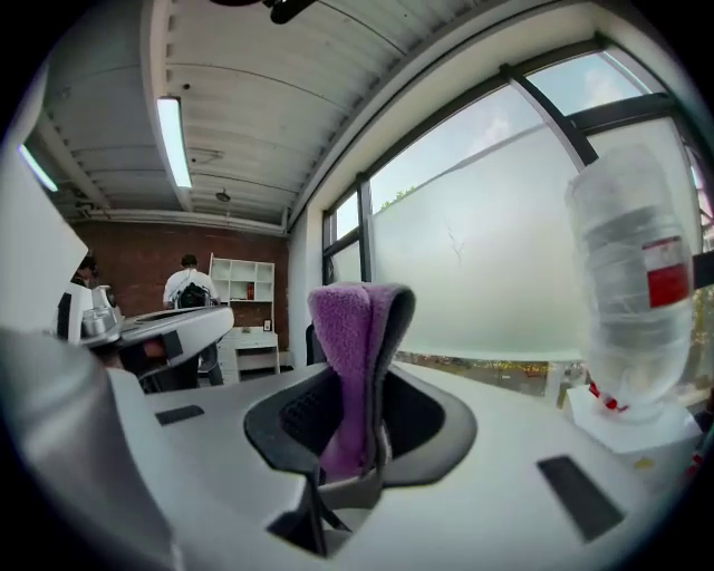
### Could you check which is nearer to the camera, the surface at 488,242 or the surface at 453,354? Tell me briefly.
Closer: the surface at 488,242

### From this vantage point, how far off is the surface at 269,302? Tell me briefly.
Depth: 2.75 m.

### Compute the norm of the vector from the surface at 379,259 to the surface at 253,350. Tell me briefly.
2.58 m

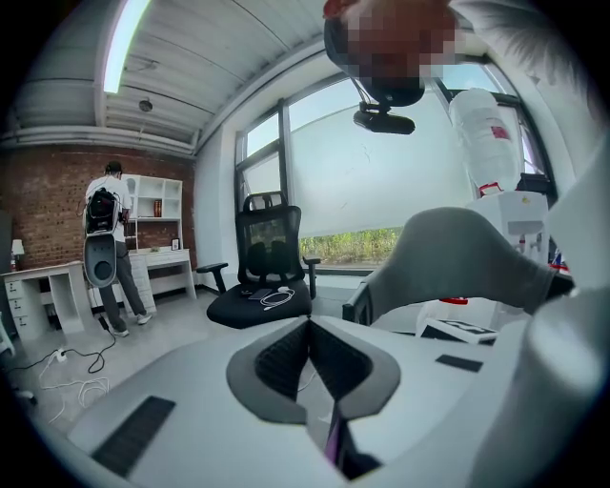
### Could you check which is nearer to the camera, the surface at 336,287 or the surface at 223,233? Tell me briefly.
Closer: the surface at 336,287

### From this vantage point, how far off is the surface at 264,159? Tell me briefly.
Depth: 1.70 m.

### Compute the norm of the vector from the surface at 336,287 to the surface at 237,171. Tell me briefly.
2.08 m

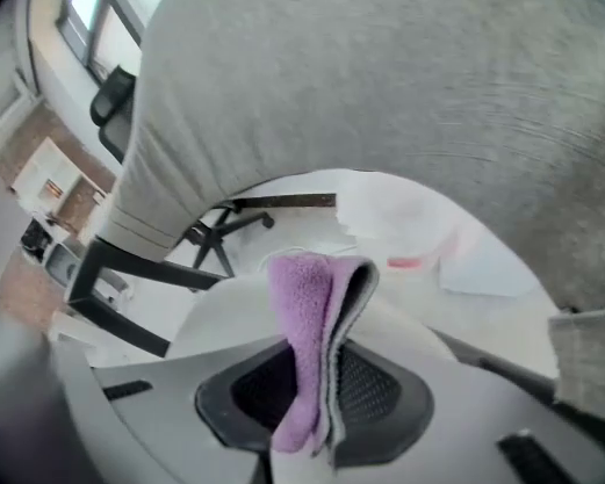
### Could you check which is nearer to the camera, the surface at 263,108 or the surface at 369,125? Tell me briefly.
Closer: the surface at 369,125

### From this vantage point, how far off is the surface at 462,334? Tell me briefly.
Depth: 0.37 m.

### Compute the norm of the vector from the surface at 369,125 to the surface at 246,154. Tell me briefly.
0.14 m

